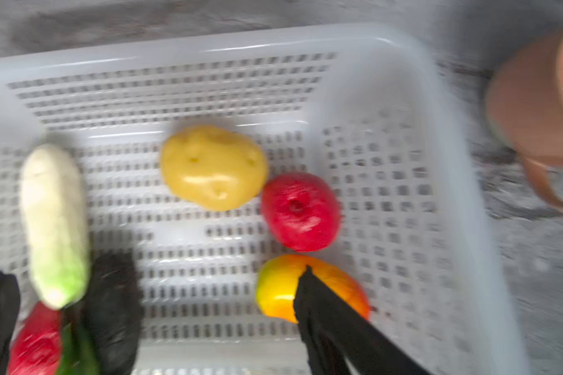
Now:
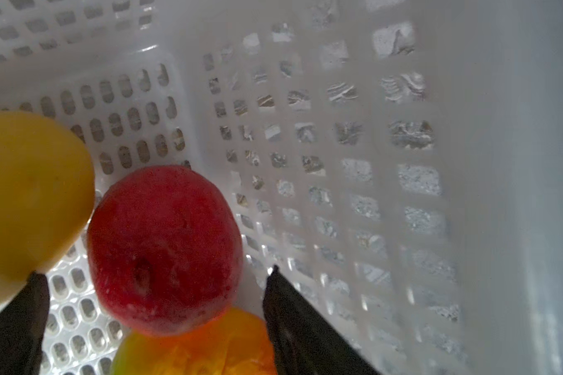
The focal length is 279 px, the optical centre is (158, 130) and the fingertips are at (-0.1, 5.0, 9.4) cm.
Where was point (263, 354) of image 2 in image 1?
[348, 279]
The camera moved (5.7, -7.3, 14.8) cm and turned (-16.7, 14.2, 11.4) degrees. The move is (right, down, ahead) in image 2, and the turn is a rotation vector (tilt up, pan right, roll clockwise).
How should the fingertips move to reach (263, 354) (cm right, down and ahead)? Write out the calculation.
Same point in image 1: (348, 279)
Lens distortion: small
Without the rotation = (348, 279) rotated by (16.7, -14.2, -11.4) degrees = (262, 150)
Disparity in y = 150 - 354 = -204 px
Pixels from centre = 150 - 130 = 20 px
Depth = (focal length × move down - pixels from centre × move ahead) / disparity = (279 × (-7.3) - 20 × 14.8) / (-204) = (-2036.7 - 296) / (-204) = -2332.7 / (-204) = 11.4 cm
Right of the camera ≈ 4.4 cm
Down from the camera ≈ 8.6 cm
Offset = (right, down, depth) - fingertips = (4.4, 8.6, 11.4) - (-0.1, 5.0, 9.4) = (4.5, 3.6, 2.0) cm
Is that point where the fingertips would close? no
